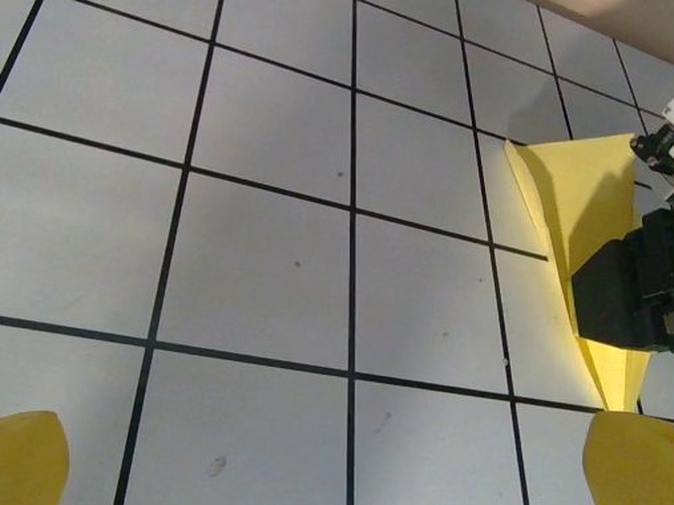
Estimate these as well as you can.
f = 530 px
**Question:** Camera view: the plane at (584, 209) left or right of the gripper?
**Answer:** right

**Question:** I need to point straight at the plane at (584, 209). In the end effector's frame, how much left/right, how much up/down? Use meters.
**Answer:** 0.179 to the right, 0.064 down

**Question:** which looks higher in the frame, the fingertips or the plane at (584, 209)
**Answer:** the plane at (584, 209)

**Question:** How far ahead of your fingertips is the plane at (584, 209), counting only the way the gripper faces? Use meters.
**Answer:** 0.263

